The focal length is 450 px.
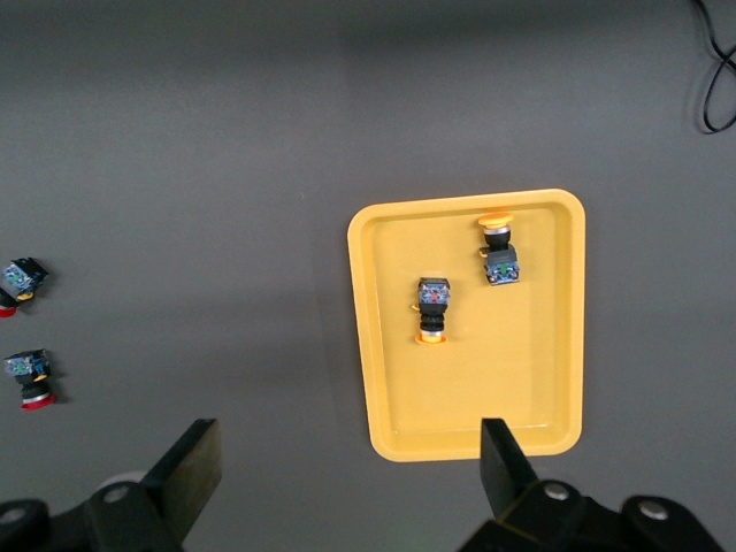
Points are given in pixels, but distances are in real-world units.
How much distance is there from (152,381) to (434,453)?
1.291ft

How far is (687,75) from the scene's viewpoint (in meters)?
0.47

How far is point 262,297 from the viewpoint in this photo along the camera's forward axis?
0.57 meters

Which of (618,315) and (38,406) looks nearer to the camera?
(618,315)

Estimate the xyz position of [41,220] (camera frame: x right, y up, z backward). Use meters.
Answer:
(-0.420, 0.073, -0.563)

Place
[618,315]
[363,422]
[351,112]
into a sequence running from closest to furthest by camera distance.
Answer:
[351,112], [618,315], [363,422]

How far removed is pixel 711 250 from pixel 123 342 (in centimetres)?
74.6

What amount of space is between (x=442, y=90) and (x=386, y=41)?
80 mm

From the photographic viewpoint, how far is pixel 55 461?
0.65 metres

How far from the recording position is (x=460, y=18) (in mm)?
475

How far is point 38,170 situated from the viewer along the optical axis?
547 mm

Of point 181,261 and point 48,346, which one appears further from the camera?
point 48,346

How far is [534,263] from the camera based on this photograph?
1.747 feet

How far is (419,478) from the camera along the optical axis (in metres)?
0.62

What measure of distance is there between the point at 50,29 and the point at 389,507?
2.425 feet

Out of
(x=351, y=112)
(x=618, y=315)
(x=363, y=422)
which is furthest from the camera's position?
(x=363, y=422)

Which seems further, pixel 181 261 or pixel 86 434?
pixel 86 434

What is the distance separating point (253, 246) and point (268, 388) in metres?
0.19

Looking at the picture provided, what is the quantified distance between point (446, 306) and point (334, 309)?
14.2cm

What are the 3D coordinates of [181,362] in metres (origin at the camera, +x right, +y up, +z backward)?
(-0.256, -0.115, -0.598)

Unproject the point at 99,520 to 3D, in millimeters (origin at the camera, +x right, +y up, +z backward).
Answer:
(-59, -53, -95)

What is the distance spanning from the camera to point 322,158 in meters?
0.52

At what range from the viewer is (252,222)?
0.54 metres
